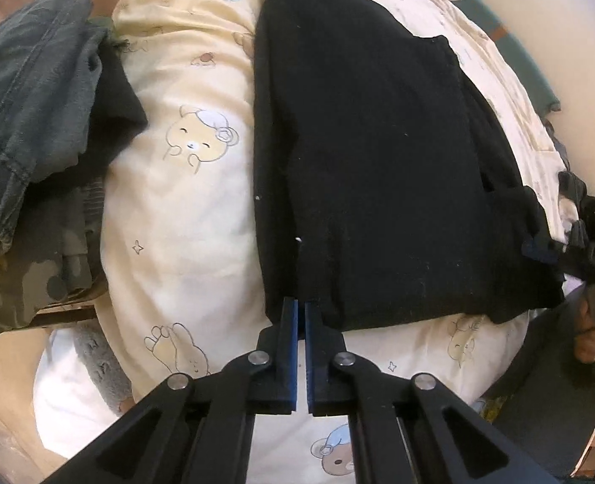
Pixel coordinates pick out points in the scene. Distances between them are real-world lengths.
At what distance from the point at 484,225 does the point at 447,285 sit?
0.114 metres

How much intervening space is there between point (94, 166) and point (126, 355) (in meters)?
0.143

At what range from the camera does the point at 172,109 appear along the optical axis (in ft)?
0.549

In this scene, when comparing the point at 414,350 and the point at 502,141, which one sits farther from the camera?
the point at 502,141

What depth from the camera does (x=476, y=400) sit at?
0.223 metres

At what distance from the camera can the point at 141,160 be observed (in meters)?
0.160

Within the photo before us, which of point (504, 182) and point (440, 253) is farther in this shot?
point (504, 182)

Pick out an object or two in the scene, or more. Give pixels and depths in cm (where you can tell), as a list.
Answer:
- camouflage garment (3,279)
- cream bear-print bedcover (188,207): 16.0 cm

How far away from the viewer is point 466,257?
236 mm

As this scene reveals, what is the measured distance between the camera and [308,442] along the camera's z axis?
148 millimetres

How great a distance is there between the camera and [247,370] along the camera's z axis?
0.074m

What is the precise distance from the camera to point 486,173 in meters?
0.310

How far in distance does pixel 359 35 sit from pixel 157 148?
28.5 cm

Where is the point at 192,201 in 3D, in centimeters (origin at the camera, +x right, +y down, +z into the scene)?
(-7.0, -2.7, 16.1)

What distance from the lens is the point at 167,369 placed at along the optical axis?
0.140 meters

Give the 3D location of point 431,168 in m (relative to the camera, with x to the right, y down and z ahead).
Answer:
(0.140, -0.077, 0.239)

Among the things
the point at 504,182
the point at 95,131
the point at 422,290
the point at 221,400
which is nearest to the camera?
the point at 221,400

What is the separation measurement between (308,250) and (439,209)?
0.152 metres
